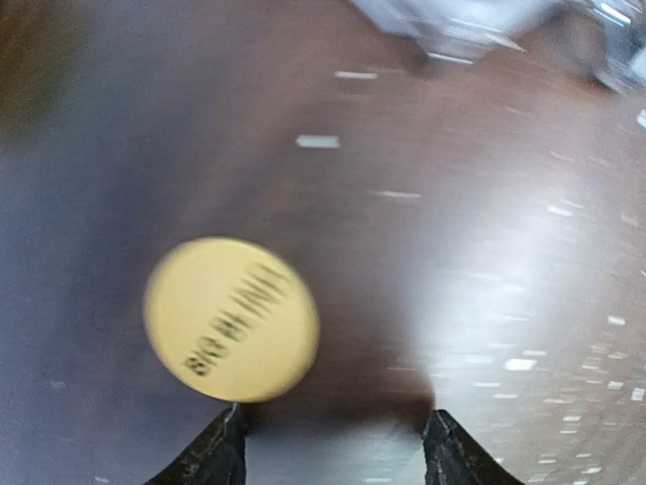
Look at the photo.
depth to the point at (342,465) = 3.8 in
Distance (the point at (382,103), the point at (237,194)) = 1.8 in
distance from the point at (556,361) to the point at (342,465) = 3.1 in
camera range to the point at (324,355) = 3.6 in
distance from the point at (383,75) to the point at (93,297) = 4.3 in
